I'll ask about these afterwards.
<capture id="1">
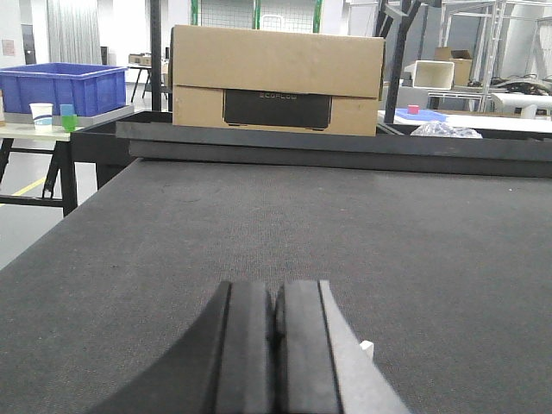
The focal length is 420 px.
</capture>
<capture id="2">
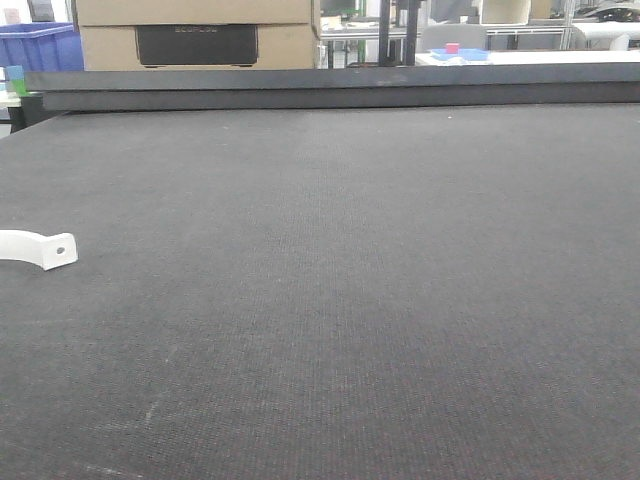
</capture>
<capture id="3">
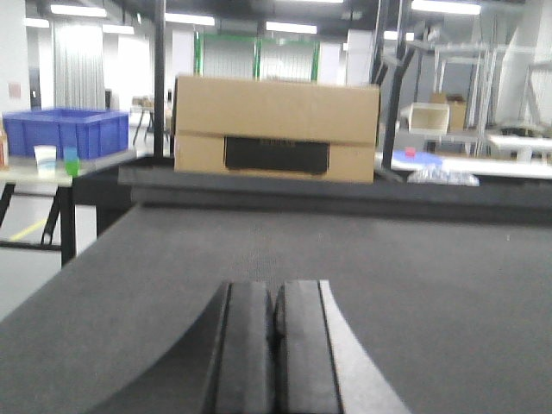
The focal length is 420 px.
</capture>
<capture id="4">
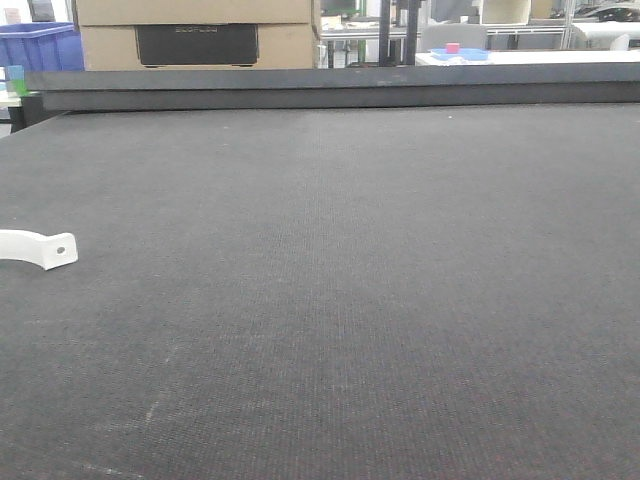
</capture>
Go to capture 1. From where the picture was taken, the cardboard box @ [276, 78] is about 0.922 m away.
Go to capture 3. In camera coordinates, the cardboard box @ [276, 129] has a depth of 0.945 m.
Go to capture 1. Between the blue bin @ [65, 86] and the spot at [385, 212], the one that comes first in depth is the spot at [385, 212].
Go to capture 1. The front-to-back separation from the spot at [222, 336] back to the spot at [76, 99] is 1.321 m.
